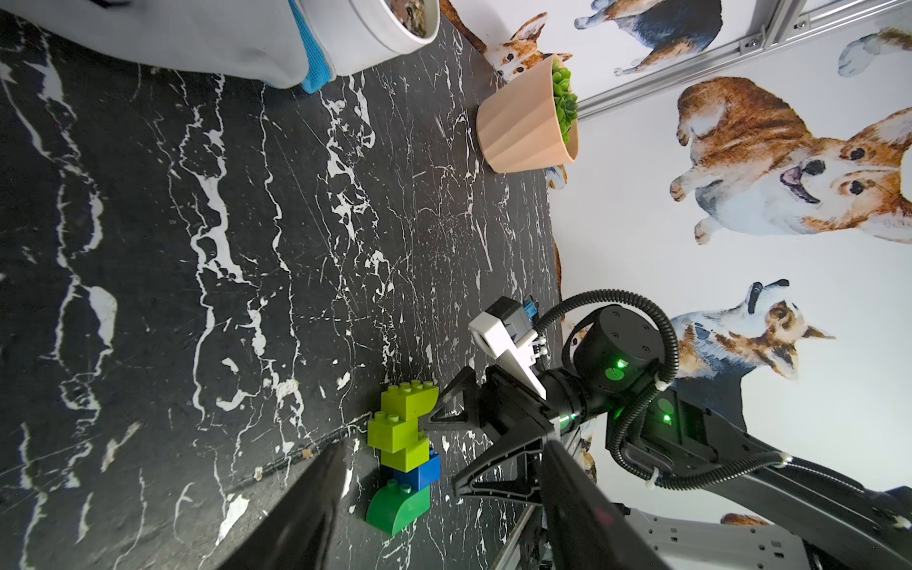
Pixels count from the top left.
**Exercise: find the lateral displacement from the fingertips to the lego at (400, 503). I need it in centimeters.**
left 3.7 centimeters

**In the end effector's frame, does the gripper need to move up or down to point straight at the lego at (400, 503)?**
down

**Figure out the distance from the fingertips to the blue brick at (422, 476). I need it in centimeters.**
about 21.5 centimeters

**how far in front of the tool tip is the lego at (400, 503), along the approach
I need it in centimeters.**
about 9.4 centimeters

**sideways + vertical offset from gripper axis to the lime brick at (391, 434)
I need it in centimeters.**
left 4.4 centimeters; down 13.3 centimeters

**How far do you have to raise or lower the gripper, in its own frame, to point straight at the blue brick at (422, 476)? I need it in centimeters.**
down 18.1 centimeters

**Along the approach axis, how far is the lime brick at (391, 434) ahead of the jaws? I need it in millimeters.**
about 115 millimeters

